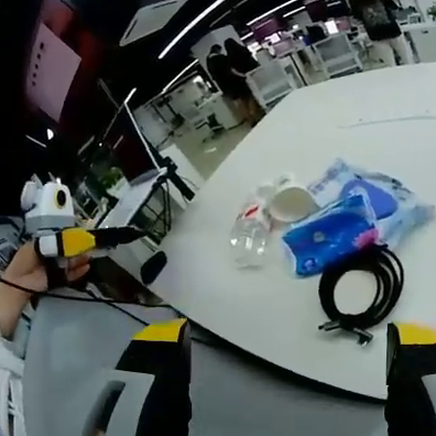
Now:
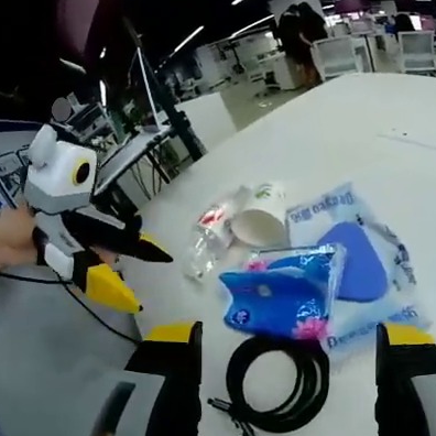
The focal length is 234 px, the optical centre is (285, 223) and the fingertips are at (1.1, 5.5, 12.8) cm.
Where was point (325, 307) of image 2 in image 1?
[369, 220]
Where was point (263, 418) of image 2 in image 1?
[367, 316]
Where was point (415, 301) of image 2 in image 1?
[418, 201]
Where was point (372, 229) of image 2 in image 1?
[370, 178]
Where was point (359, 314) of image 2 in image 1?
[389, 222]
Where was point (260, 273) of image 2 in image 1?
[313, 222]
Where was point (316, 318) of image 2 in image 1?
[366, 231]
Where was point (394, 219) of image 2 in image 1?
[380, 169]
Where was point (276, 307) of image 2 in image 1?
[333, 242]
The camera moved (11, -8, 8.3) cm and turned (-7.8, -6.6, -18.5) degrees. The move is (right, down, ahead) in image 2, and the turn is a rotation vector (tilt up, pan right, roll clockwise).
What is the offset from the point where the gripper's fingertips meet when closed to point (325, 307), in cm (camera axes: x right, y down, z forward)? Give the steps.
Same point in image 1: (369, 220)
Lens distortion: small
With the camera's turn undone = (369, 220) rotated by (7.8, 6.6, 18.5) degrees = (402, 220)
Shift in y = 220 - 307 = -87 px
Pixels from centre = 220 - 223 = -3 px
Depth = (focal length · move down - pixels from centre · move ahead) / shift = (234 · (-8) - (-3) · 8.3) / (-87) = (-1872 - (-24.9)) / (-87) = -1847.1 / (-87) = 21.2 cm
Right of the camera ≈ 3.9 cm
Down from the camera ≈ 8.1 cm
From the fingertips = (right, down, depth) - fingertips = (3.9, 8.1, 21.2) - (1.1, 5.5, 12.8) = (2.8, 2.6, 8.4) cm
Between the fingers? no
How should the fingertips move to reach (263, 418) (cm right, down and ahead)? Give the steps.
Same point in image 1: (367, 316)
Lens distortion: too large to triangulate
Depth by eye ≈ 15.9 cm
Right of the camera ≈ -2.0 cm
Down from the camera ≈ 18.1 cm
From the fingertips = (right, down, depth) - fingertips = (-2.0, 18.1, 15.9) - (1.1, 5.5, 12.8) = (-3.1, 12.6, 3.1) cm
Between the fingers? no
